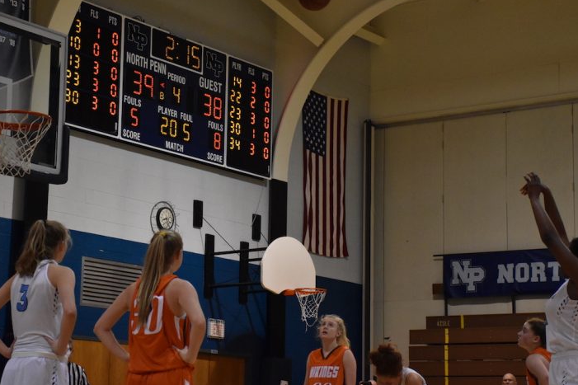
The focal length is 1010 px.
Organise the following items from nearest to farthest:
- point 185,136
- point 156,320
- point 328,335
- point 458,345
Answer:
point 156,320, point 328,335, point 185,136, point 458,345

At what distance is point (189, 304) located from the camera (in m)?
5.55

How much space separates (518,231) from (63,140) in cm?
901

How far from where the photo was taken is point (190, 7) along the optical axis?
1470 cm

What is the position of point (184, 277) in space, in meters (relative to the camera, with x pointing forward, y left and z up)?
(14.23, 1.47, -1.19)

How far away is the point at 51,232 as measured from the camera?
5.85 metres

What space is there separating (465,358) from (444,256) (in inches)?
69.6

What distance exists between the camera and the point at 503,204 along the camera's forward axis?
16.9 meters

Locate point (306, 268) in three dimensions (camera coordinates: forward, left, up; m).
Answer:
(14.23, -0.24, -1.06)

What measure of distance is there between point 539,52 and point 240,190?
5.63 meters

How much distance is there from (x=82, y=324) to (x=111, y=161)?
7.05 ft

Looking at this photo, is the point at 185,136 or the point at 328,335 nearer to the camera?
the point at 328,335

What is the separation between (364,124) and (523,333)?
10.6 meters

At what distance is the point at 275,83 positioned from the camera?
15939mm

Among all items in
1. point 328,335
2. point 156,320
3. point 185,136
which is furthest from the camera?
point 185,136

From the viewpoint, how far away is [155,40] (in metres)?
13.7

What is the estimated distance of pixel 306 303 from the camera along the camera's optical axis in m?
16.1

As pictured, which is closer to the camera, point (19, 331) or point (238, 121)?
point (19, 331)

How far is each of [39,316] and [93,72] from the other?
23.6ft

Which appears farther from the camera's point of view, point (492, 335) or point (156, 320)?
point (492, 335)

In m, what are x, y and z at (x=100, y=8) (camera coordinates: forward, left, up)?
(12.88, 2.41, 2.35)

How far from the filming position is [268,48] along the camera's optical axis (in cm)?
1597

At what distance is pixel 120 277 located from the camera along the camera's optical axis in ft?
43.2
